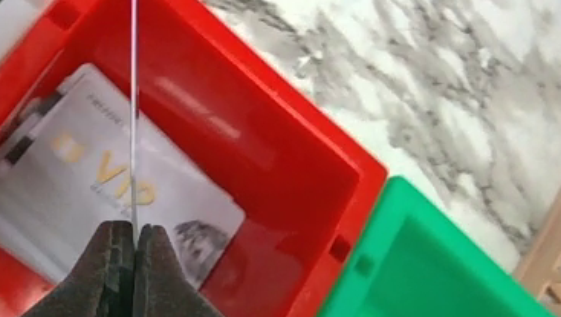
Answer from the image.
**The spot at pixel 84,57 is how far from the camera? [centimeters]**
~23.6 cm

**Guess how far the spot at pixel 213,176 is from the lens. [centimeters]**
~27.3 cm

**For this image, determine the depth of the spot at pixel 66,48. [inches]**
~7.2 in

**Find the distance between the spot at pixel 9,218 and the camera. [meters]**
~0.227 m

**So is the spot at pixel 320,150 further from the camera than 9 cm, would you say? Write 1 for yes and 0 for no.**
1

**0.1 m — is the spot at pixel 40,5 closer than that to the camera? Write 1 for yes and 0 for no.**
0

